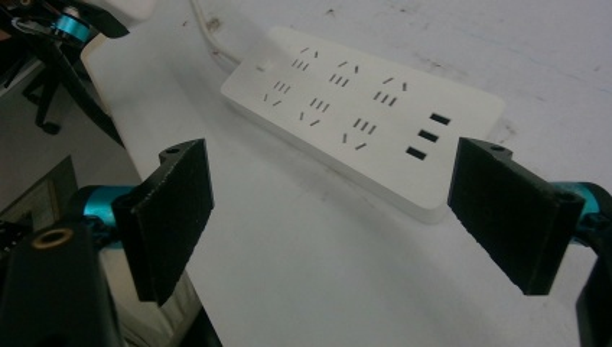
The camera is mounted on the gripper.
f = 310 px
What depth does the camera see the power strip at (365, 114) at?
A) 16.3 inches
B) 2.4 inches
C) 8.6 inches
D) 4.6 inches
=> C
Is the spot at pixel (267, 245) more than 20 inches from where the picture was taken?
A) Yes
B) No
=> B
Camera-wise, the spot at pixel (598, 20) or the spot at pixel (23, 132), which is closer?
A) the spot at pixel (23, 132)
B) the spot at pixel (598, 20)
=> B
